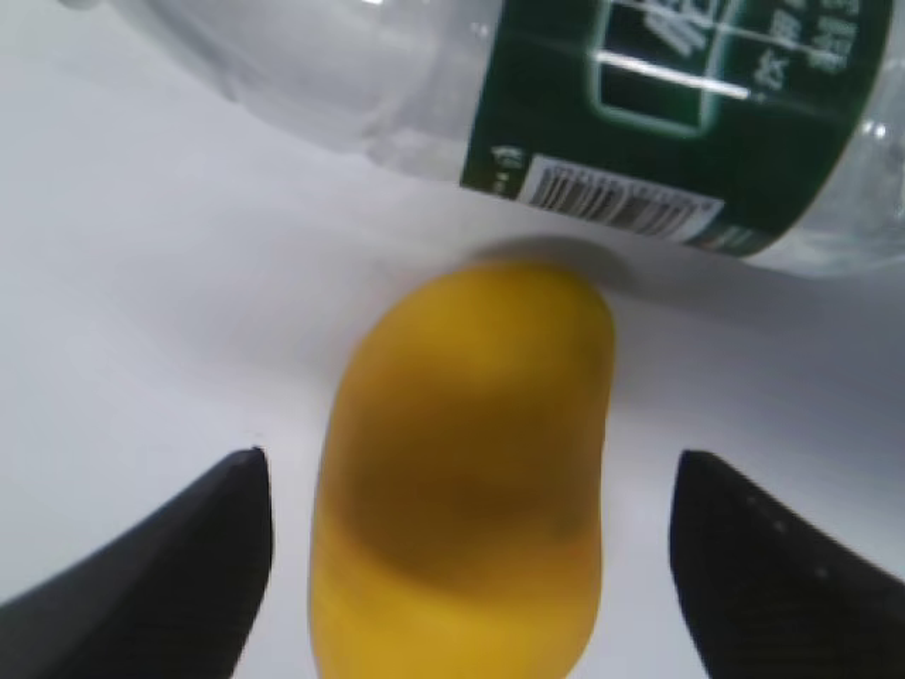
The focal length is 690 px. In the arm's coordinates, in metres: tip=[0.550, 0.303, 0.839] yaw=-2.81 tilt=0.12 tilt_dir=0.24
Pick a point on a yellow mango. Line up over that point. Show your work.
Yellow mango: at (457, 559)
Going straight down, the gripper lands at: (475, 478)
Gap right in the image ≈ -0.003 m
Gap up in the image ≈ -0.015 m
Image right, in the arm's axes = (cos(yaw), sin(yaw)) = (cos(-2.81), sin(-2.81)) = (-0.946, -0.326)
Image up, in the arm's axes = (-sin(yaw), cos(yaw)) = (0.326, -0.946)
Move = gap right × image right + gap up × image up = -0.003 × (-0.946, -0.326) + (-0.015) × (0.326, -0.946) = (-0.002, 0.015) m
Target = tip + move = (0.550, 0.303) + (-0.002, 0.015) = (0.548, 0.318) m
Length of the move = √((-0.002)² + 0.015²) = 0.015 m
Lined up before moving (within 0.02 m)? 0.015 < 0.02, so yes
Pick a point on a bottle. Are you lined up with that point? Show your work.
Bottle: at (721, 126)
Going straight down, the gripper lands at: (475, 478)
Gap right in the image ≈ 0.035 m
Gap up in the image ≈ 0.065 m
Image right, in the arm's axes = (cos(yaw), sin(yaw)) = (cos(-2.81), sin(-2.81)) = (-0.946, -0.326)
Image up, in the arm's axes = (-sin(yaw), cos(yaw)) = (0.326, -0.946)
Move = gap right × image right + gap up × image up = 0.035 × (-0.946, -0.326) + 0.065 × (0.326, -0.946) = (-0.012, -0.073) m
Target = tip + move = (0.550, 0.303) + (-0.012, -0.073) = (0.538, 0.230) m
Length of the move = √((-0.012)² + (-0.073)²) = 0.074 m
Lined up (within 0.02 m)? 0.074 ≥ 0.02, so no
